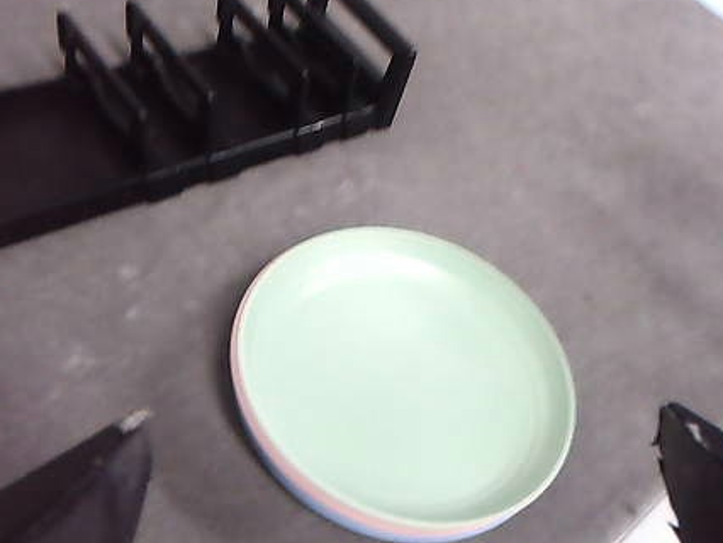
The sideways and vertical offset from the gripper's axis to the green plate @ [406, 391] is 0.1 centimetres to the left and 17.7 centimetres down.
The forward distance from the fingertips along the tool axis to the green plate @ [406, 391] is 30.6 centimetres.
